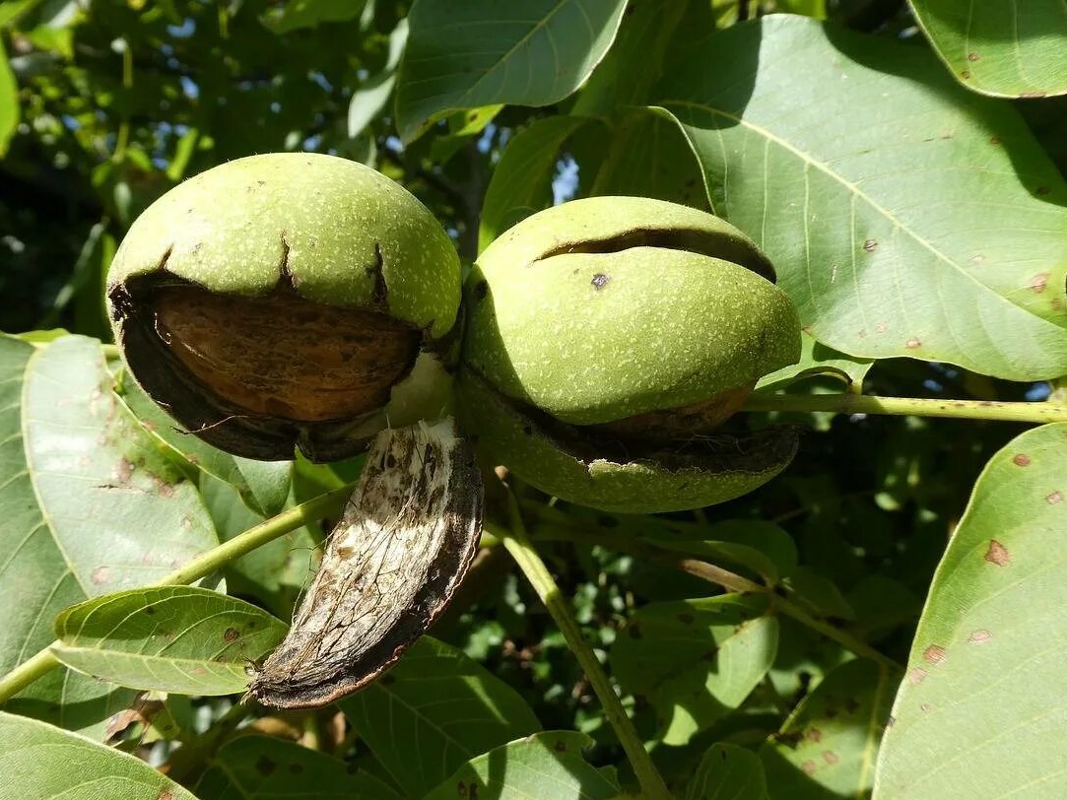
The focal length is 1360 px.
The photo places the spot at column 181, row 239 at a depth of 17.2 centimeters.
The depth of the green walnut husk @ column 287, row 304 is 18.0 centimeters.
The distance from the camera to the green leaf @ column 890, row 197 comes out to 20.8 centimeters.
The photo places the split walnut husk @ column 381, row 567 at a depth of 18.4 centimeters.
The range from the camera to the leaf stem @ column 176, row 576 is 19.5 centimeters.
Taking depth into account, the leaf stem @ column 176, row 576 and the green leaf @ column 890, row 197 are 12.1 centimeters apart.
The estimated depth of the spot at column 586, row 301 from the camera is 17.9 centimeters.
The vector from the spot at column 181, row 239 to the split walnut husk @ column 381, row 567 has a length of 5.1 centimeters.
